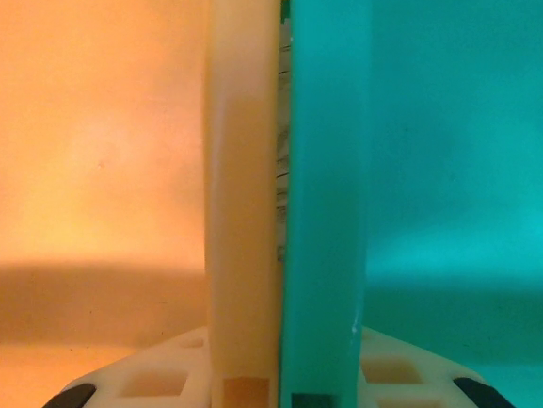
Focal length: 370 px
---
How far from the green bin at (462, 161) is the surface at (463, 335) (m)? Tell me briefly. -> Straight line: 0.052 metres.
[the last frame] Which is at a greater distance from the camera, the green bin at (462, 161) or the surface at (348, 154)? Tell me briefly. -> The green bin at (462, 161), I'd say.
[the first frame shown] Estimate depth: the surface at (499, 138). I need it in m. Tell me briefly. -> Roughly 0.110 metres.
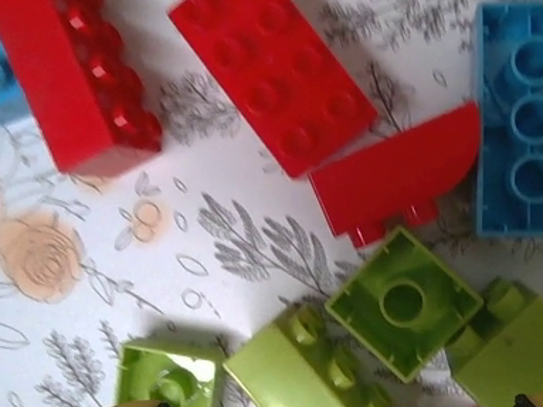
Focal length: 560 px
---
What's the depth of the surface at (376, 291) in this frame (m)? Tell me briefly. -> Roughly 0.155 metres.
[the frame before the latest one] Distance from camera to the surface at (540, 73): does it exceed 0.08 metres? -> Yes.
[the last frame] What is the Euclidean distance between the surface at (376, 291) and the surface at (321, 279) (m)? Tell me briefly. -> Just about 0.027 metres.
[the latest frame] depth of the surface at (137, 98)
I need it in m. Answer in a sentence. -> That's 0.184 metres.
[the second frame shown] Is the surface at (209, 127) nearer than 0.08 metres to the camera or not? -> No.
